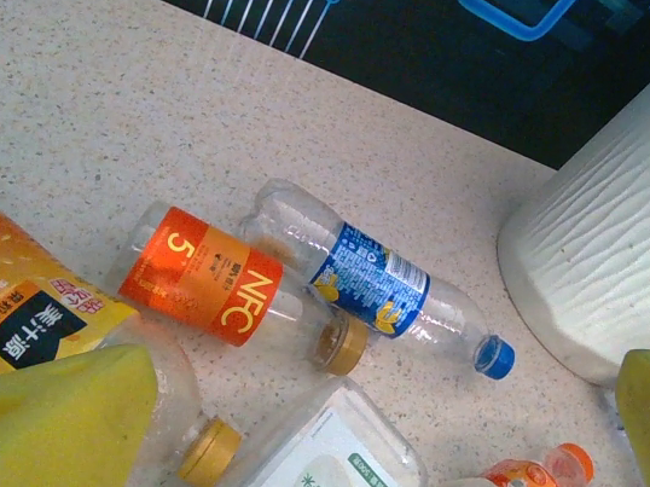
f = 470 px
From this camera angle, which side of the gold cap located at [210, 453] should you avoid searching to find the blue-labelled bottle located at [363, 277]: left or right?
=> left
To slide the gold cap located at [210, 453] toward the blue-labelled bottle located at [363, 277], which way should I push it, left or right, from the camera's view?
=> right
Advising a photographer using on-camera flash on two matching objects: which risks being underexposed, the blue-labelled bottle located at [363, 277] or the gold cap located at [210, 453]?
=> the blue-labelled bottle
